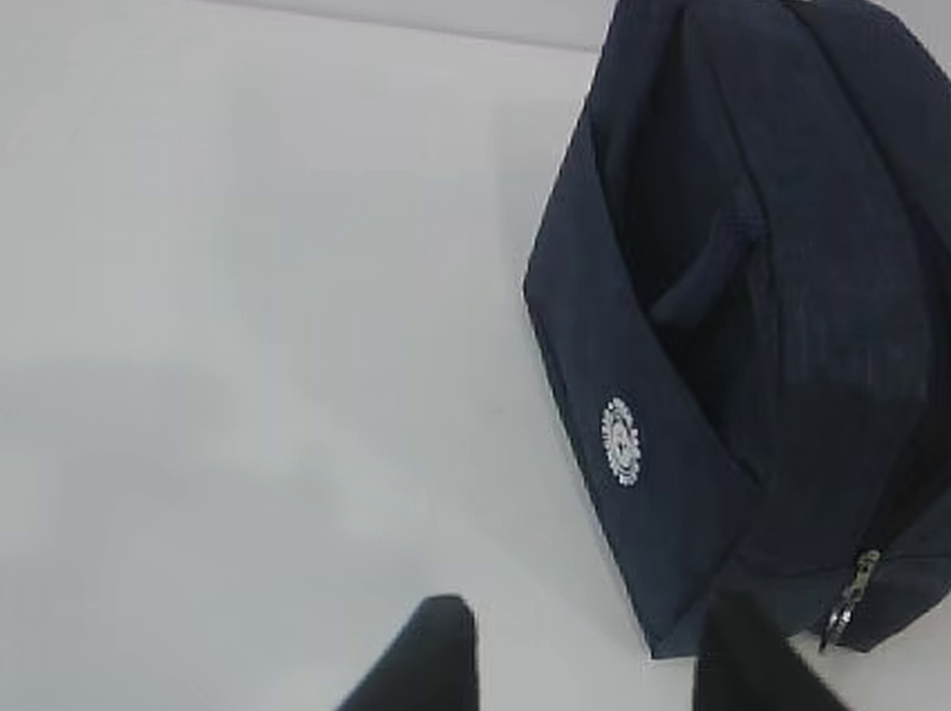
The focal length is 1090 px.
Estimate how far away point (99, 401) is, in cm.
42.4
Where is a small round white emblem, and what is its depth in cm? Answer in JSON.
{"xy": [618, 425], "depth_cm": 39.5}
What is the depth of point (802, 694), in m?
0.096
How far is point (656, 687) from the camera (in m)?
0.395
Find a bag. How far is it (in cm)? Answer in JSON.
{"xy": [813, 307], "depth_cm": 29.2}
